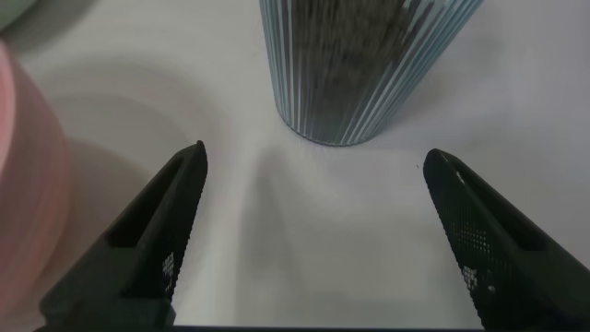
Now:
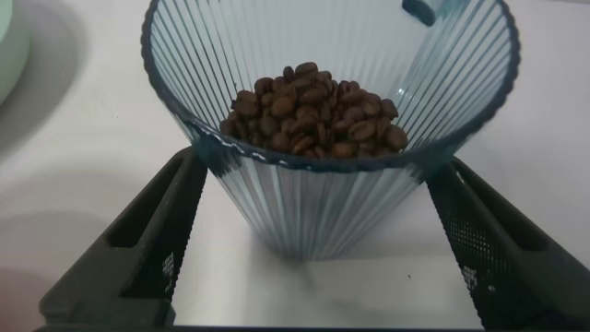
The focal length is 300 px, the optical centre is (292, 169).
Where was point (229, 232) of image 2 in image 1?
[261, 122]
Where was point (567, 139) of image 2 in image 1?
[572, 71]
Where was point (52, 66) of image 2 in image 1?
out of view
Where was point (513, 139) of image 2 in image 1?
[522, 67]
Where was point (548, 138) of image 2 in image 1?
[554, 69]
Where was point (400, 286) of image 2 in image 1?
[409, 176]
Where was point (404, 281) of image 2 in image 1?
[413, 172]
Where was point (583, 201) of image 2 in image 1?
[576, 123]
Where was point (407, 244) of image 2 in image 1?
[418, 144]
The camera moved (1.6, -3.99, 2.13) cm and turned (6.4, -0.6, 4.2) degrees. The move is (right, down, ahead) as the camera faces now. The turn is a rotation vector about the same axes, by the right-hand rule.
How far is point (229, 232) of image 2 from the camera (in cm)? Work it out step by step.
Same point in image 1: (261, 122)
Lens distortion: small
Without the rotation = (261, 122) rotated by (-6.4, 0.6, -4.2) degrees = (262, 158)
Disparity in y = 158 - 232 = -74 px
Pixels from centre = 158 - 169 = -11 px
Depth = (focal length · move down - pixels from centre · move ahead) / disparity = (300 · (-3.99) - (-11) · 2.13) / (-74) = (-1197 - (-23.43)) / (-74) = -1173.57 / (-74) = 15.9 cm
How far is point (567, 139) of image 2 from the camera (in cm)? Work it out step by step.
Same point in image 1: (572, 71)
Lens distortion: small
Without the rotation = (572, 71) rotated by (-6.4, 0.6, -4.2) degrees = (562, 87)
Disparity in y = 87 - 139 = -52 px
Pixels from centre = 87 - 169 = -82 px
Depth = (focal length · move down - pixels from centre · move ahead) / disparity = (300 · (-3.99) - (-82) · 2.13) / (-52) = (-1197 - (-174.66)) / (-52) = -1022.34 / (-52) = 19.7 cm
